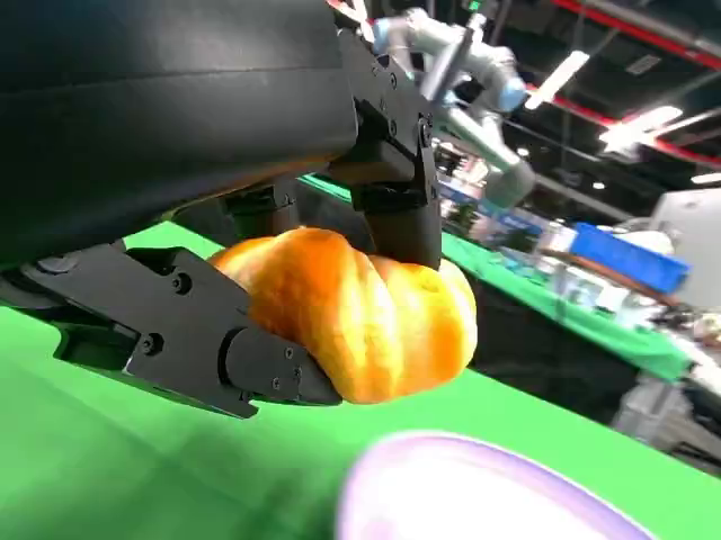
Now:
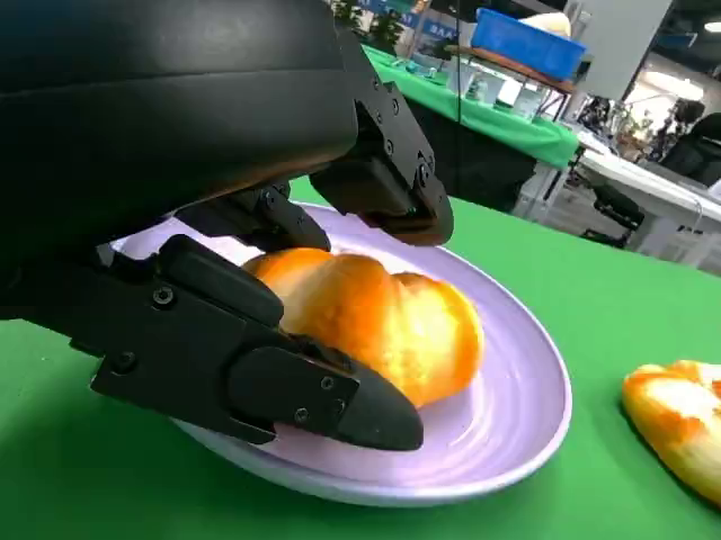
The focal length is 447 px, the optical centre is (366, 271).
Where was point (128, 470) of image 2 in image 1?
out of view
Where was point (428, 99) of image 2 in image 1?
[526, 296]
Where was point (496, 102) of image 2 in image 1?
[596, 308]
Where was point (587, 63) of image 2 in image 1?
[683, 275]
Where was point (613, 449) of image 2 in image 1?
out of view
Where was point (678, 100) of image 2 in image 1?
out of view
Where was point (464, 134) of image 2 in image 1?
[563, 334]
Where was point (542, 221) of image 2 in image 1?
[650, 437]
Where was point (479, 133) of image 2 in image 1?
[579, 336]
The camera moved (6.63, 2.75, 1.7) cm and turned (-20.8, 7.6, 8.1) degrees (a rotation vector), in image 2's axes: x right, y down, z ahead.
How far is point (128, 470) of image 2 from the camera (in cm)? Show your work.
Match in image 1: out of view, so can't triangulate
Estimated depth ≈ 12.1 cm
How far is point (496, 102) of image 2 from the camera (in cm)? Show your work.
Match in image 1: (596, 308)
Lens distortion: small
With the camera's turn undone = (596, 308) rotated by (20.8, -7.6, -8.1) degrees = (525, 116)
Disparity in x = 525 - 496 = 29 px
Pixels from centre = 525 - 366 = 159 px
Depth = (focal length · move right - pixels from centre · move ahead) / disparity = (447 · 6.63 - 159 · 1.7) / 29 = (2963.61 - 270.3) / 29 = 2693.31 / 29 = 92.9 cm
